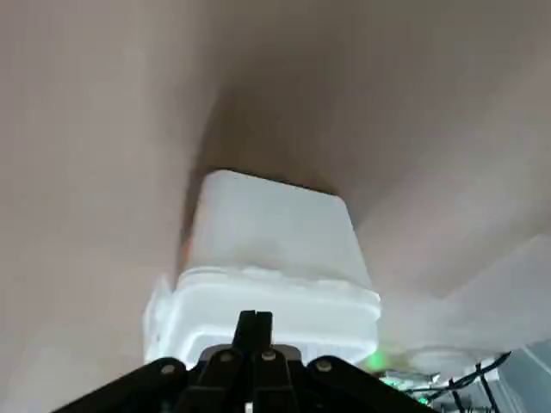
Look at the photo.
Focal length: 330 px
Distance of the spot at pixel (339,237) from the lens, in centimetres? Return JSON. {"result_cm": 27.0}
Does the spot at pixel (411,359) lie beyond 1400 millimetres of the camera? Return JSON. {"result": false}
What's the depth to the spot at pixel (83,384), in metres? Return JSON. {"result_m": 0.727}
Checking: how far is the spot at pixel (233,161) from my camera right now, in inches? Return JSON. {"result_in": 10.8}
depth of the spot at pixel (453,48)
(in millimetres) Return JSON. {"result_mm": 211}
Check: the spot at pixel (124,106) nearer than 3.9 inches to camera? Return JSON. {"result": false}
